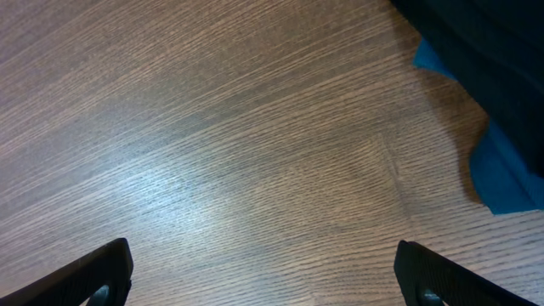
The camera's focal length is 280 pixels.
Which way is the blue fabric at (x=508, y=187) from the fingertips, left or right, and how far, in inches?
5.1 inches right, approximately.
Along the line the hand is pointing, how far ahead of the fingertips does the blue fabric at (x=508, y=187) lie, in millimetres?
55 millimetres from the fingertips.
